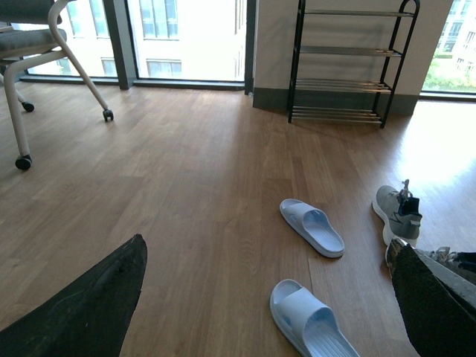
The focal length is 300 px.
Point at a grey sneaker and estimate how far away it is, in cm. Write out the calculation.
Location: (396, 206)
Opposite edges: (382, 220), (418, 211)
Apparent size = √((418 − 382)² + (220 − 211)²) = 37 px
Real size ≈ 9.8 cm
Depth = focal length × real size ÷ apparent size = 300 × 9.8 ÷ 37 = 79.5 cm
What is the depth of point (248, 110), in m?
1.73
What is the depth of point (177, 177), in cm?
107.9
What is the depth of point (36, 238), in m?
0.80
